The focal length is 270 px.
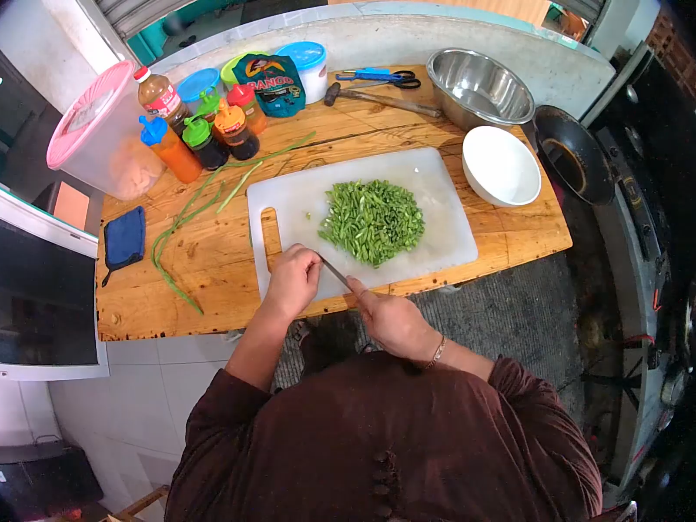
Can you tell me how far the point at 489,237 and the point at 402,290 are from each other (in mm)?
207

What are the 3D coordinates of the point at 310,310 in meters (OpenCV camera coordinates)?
(-0.063, 0.083, 0.447)

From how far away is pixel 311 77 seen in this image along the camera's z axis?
47.3 cm

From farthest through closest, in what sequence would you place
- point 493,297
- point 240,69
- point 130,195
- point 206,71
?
point 493,297, point 130,195, point 206,71, point 240,69

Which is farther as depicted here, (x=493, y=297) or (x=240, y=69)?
(x=493, y=297)

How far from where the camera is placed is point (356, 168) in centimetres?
50.1

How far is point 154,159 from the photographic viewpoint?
0.505m

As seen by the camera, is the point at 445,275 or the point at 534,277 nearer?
the point at 445,275

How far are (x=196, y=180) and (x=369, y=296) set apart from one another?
17.64 inches

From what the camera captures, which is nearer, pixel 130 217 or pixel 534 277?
pixel 130 217

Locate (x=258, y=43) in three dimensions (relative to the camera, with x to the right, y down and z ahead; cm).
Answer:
(-20.1, -50.6, 44.1)

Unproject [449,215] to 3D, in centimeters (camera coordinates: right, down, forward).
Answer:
(18.8, -8.3, 46.6)

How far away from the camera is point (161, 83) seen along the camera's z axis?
0.334 m

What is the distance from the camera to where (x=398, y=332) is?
0.354 metres

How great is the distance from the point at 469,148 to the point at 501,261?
8.75 inches

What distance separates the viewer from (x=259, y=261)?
18.07 inches

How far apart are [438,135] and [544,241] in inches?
13.06

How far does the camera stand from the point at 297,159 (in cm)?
51.6

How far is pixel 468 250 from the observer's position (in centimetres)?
45.5

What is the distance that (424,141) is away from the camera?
1.730 ft

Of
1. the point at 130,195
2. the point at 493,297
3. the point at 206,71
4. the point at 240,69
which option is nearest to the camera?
the point at 240,69

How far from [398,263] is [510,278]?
1.126 metres

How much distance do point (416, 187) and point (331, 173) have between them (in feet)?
0.541
